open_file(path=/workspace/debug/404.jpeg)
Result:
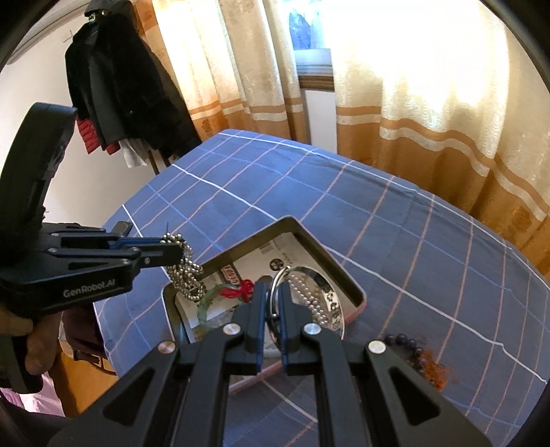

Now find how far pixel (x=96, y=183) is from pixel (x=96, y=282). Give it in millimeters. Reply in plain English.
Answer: A string stretched from pixel (x=96, y=282) to pixel (x=96, y=183) would measure 1435 mm.
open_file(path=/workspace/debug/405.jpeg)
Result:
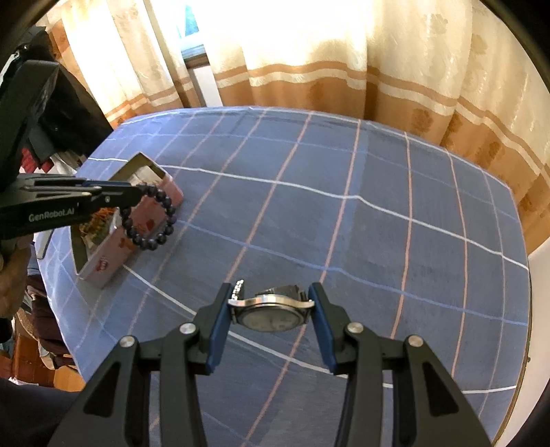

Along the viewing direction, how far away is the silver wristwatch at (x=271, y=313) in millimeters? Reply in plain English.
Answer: The photo places the silver wristwatch at (x=271, y=313) at a depth of 98 mm.
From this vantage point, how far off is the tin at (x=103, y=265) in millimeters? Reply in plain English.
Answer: The range from the camera to the tin at (x=103, y=265) is 220 mm.
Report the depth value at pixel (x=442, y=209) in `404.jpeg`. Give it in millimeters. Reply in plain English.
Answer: The estimated depth of pixel (x=442, y=209) in `404.jpeg` from the camera is 265 mm.
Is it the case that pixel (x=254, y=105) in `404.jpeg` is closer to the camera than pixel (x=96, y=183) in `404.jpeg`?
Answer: yep
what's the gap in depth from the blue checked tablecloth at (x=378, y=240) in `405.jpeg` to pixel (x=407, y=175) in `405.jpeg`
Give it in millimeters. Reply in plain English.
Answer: The difference in camera distance, pixel (x=407, y=175) in `405.jpeg` minus the blue checked tablecloth at (x=378, y=240) in `405.jpeg`, is 37 mm.
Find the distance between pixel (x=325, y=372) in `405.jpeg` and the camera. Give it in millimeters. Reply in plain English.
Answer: The camera is separated from pixel (x=325, y=372) in `405.jpeg` by 150 mm.
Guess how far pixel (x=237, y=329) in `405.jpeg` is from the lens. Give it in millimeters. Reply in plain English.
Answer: Measured from the camera, pixel (x=237, y=329) in `405.jpeg` is 183 mm away.
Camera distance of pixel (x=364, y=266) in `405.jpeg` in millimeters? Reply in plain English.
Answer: The distance between the lens and pixel (x=364, y=266) in `405.jpeg` is 194 mm.
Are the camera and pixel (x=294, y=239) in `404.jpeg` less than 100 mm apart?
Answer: nope
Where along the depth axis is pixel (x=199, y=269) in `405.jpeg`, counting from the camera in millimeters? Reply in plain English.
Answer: Along the camera's viewing axis, pixel (x=199, y=269) in `405.jpeg` is 223 mm out.
